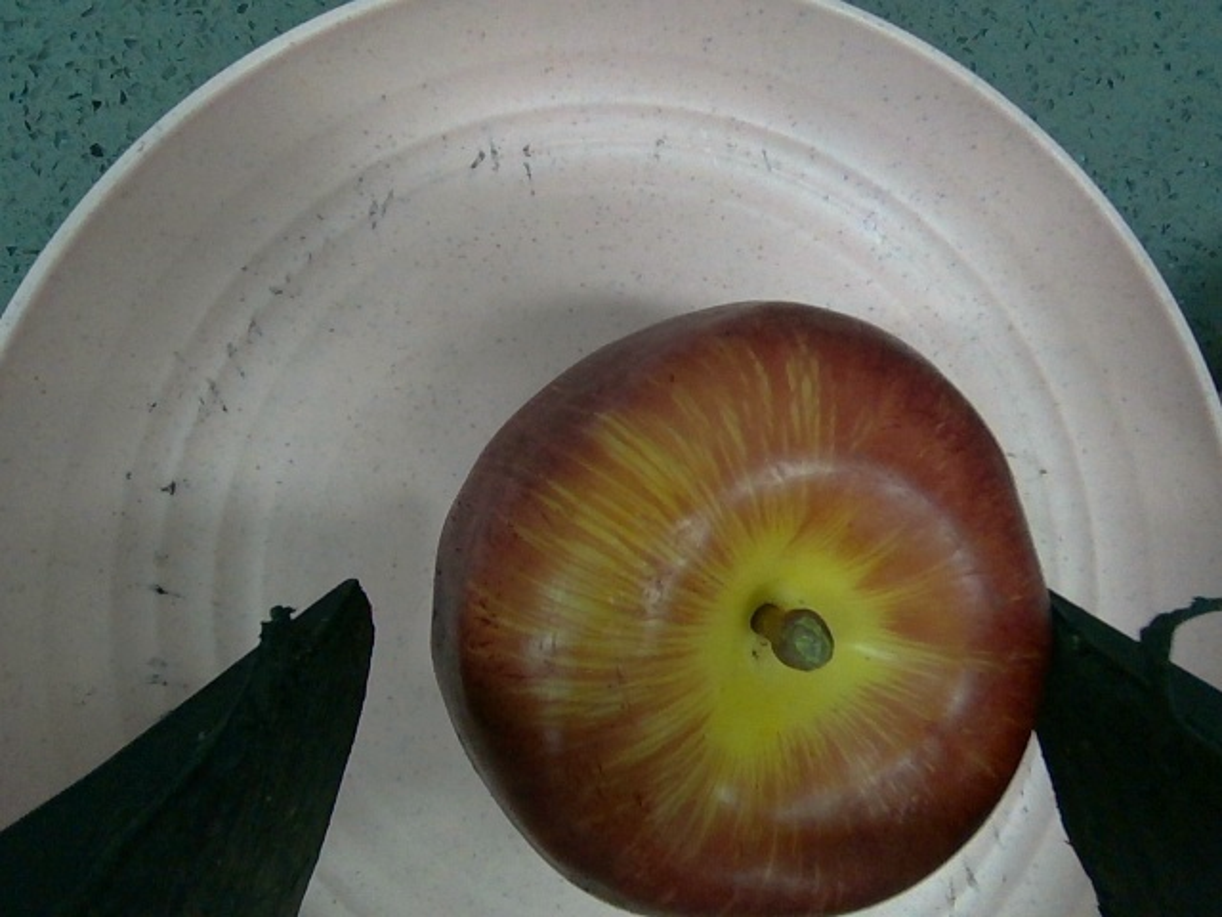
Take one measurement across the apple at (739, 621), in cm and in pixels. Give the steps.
True span ≈ 6.9 cm
Opposite edges: (449, 715), (1029, 528)
Span in pixels = √((1029 - 449)² + (715 - 528)²) = 609 px
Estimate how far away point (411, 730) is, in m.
0.14
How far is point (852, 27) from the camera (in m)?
0.14
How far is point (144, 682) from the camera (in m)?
0.13
